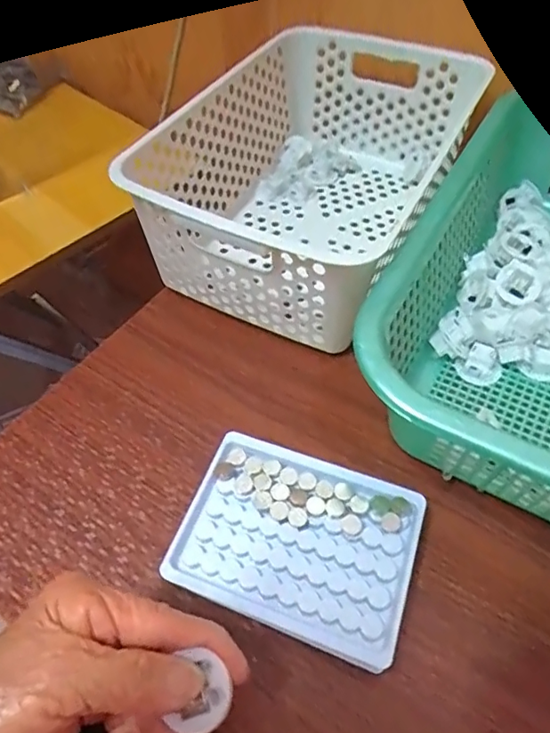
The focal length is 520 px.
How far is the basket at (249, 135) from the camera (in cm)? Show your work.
Edge pixels: (376, 36), (219, 311)
True span ≈ 27.7 cm
Span in pixels = sqrt((376 - 219)^2 + (311 - 36)^2) = 317 px
Distance = focal length * true span / span in pixels = 520 * 27.7 / 317 = 45.4 cm
